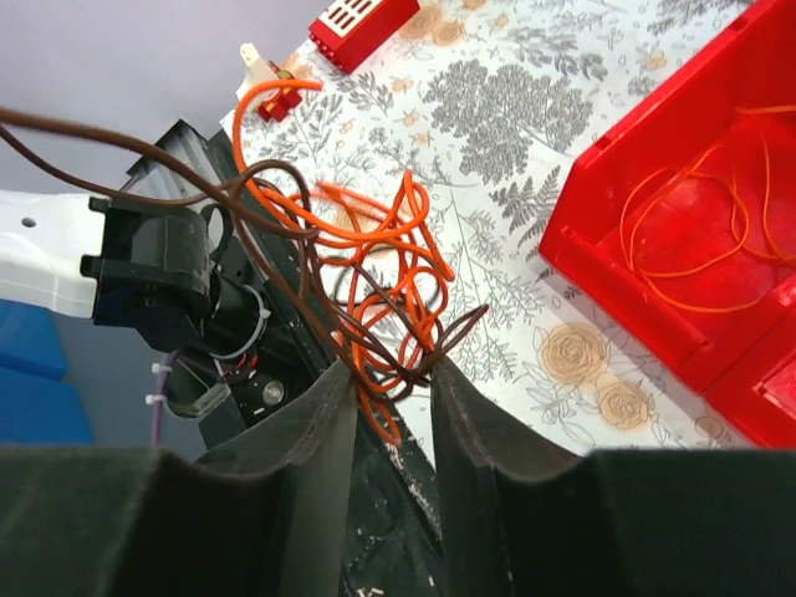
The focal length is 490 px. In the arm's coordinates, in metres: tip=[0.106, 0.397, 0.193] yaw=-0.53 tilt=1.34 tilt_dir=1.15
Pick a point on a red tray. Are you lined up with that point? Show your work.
Red tray: pixel (734, 357)
Spot straight below the gripper: (521, 450)
Offset right in the picture ≈ 0.111 m
Offset up in the picture ≈ 0.024 m
Picture right, in the arm's axes = (cos(yaw), sin(yaw)) = (cos(-0.53), sin(-0.53)) = (0.863, -0.506)
Picture up, in the arm's axes = (-sin(yaw), cos(yaw)) = (0.506, 0.863)
Move = offset right · picture right + offset up · picture up = 0.111 · (0.863, -0.506) + 0.024 · (0.506, 0.863) = (0.108, -0.035) m
Target = tip + move = (0.106, 0.397) + (0.108, -0.035) = (0.214, 0.362) m
Length of the move = √(0.108² + (-0.035)²) = 0.114 m
Lined up (within 0.02 m)? 0.114 ≥ 0.02, so no
